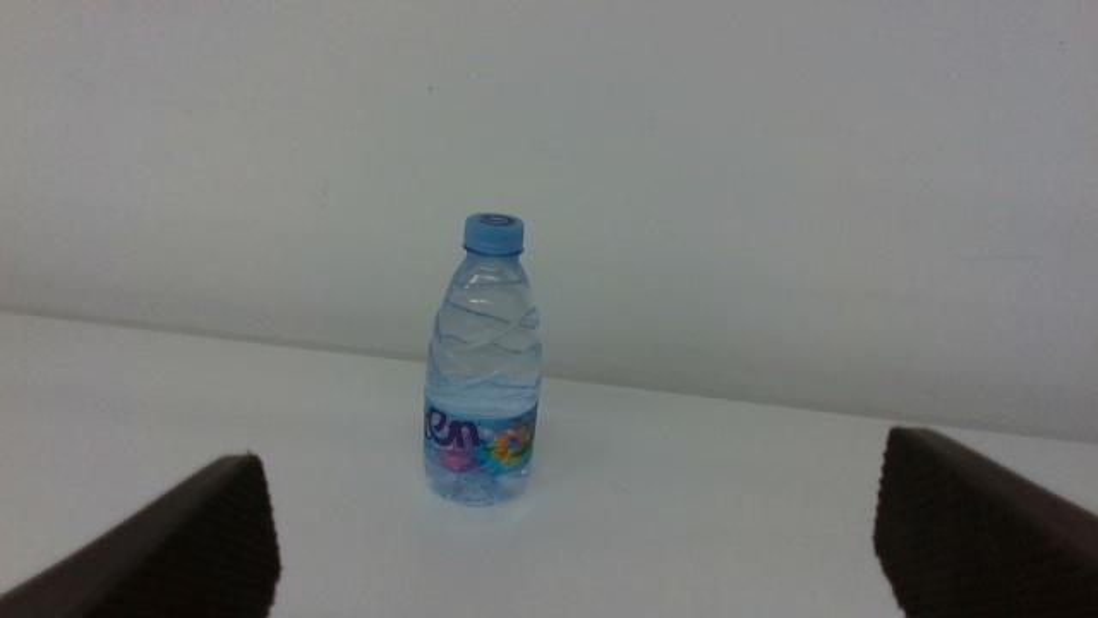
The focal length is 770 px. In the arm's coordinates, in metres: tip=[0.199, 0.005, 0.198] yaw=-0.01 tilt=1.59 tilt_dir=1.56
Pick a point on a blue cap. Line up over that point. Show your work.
Blue cap: pixel (493, 230)
Spot straight below the gripper: below the image
Gap right in the image ~ -0.031 m
Gap up in the image ~ 0.284 m
Image right, in the arm's axes = (cos(yaw), sin(yaw)) = (cos(-0.01), sin(-0.01)) = (1.000, -0.010)
Image up, in the arm's axes = (-sin(yaw), cos(yaw)) = (0.010, 1.000)
Move = gap right * image right + gap up * image up = -0.031 * (1.000, -0.010) + 0.284 * (0.010, 1.000) = (-0.028, 0.284) m
New position = tip + move = (0.199, 0.005) + (-0.028, 0.284) = (0.171, 0.289) m
Distance to move = sqrt((-0.028)**2 + 0.284**2) = 0.285 m
Lined up to begin with (within 0.02 m)? 0.285 >= 0.02, so no
